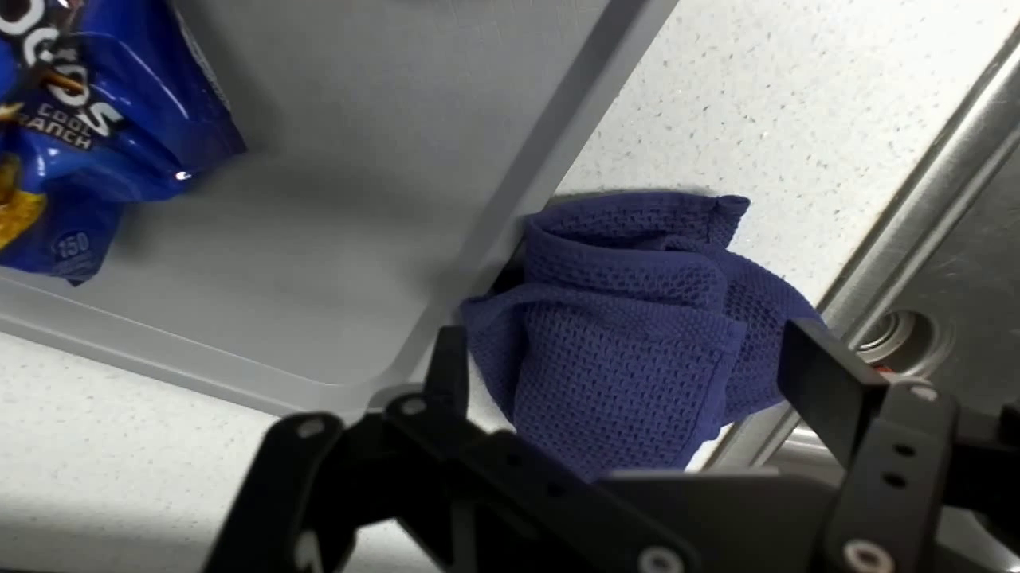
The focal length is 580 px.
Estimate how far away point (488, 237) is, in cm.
28.7
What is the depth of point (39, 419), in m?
0.341
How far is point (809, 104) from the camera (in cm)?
27.5
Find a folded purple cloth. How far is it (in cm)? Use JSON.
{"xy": [629, 349], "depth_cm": 26.9}
